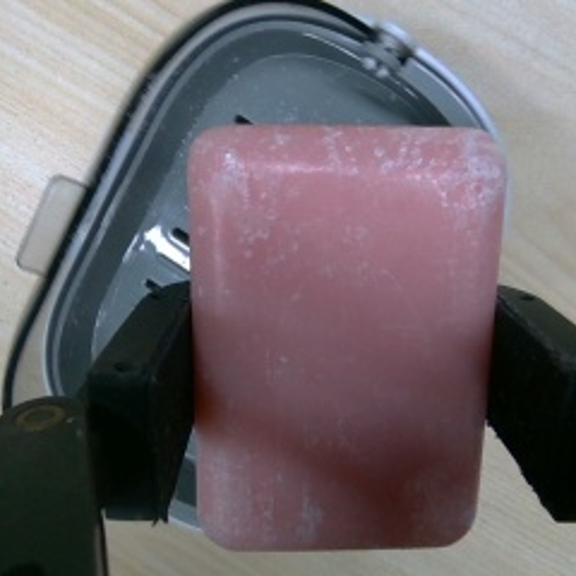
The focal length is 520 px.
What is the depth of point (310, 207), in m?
0.077
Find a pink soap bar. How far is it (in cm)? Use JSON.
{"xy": [346, 214], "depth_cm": 7.7}
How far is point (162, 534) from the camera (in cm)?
19.7
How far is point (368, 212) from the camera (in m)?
0.077
